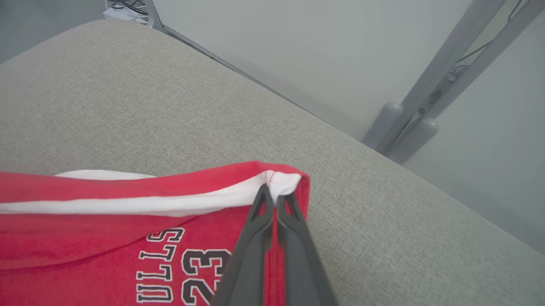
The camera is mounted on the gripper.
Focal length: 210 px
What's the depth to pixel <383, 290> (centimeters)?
The camera is 17.2 cm from pixel <383, 290>.
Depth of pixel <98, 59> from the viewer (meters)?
0.301 m, roughly.
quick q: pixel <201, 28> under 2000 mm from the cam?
Yes
